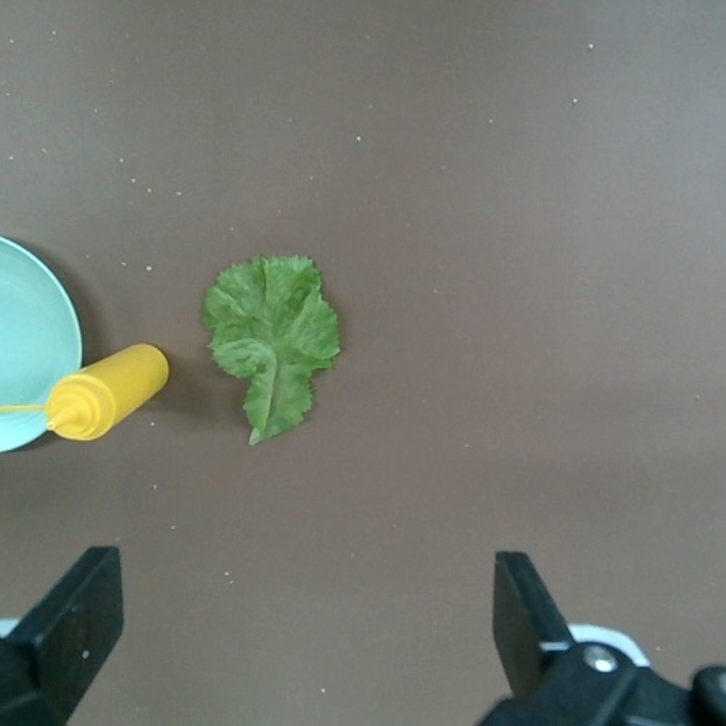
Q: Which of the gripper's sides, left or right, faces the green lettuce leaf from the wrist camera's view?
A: Left.
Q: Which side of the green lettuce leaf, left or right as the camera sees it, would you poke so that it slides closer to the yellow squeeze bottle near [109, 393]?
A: Right.
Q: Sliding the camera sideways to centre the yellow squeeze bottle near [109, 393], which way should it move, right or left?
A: Left.
